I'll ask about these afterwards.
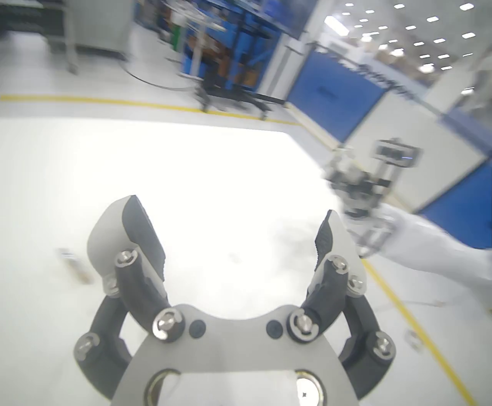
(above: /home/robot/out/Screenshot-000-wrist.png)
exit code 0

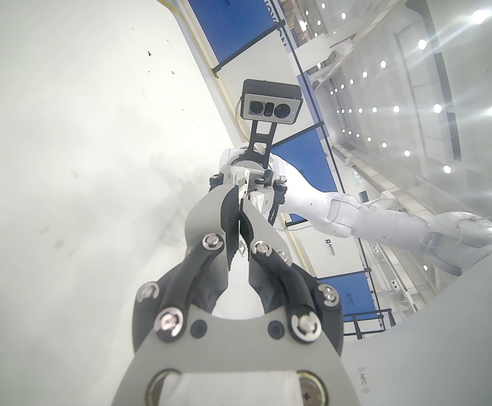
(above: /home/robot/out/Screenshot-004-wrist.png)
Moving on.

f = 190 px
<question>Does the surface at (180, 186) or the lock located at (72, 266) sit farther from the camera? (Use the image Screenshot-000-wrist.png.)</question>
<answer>the surface at (180, 186)</answer>
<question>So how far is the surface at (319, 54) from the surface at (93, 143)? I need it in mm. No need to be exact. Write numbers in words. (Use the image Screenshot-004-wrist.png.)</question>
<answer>eight thousand six hundred twenty-one millimetres</answer>
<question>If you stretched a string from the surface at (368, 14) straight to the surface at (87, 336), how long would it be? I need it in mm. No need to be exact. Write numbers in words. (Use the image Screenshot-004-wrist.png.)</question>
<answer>seven thousand eight hundred sixty-nine millimetres</answer>
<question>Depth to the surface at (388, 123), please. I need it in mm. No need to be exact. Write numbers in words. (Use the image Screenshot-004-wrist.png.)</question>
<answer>five thousand six hundred twenty millimetres</answer>
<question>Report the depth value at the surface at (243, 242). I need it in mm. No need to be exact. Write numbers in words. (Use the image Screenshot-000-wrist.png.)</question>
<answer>three hundred eighty-five millimetres</answer>
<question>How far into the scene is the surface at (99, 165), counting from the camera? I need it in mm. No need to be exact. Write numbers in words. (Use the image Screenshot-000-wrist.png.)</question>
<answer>three hundred fifty-nine millimetres</answer>
